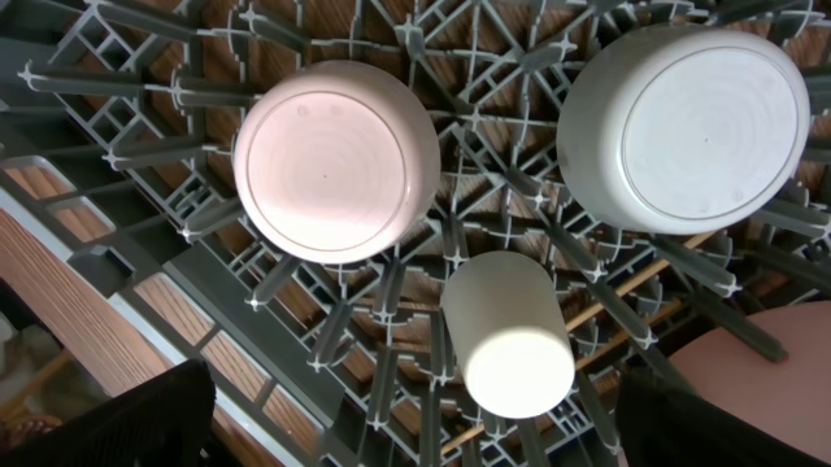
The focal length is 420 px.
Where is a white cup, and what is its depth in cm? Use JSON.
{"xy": [500, 306], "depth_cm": 22.5}
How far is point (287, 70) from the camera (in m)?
0.280
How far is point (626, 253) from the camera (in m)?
0.300
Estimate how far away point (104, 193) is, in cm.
27.1
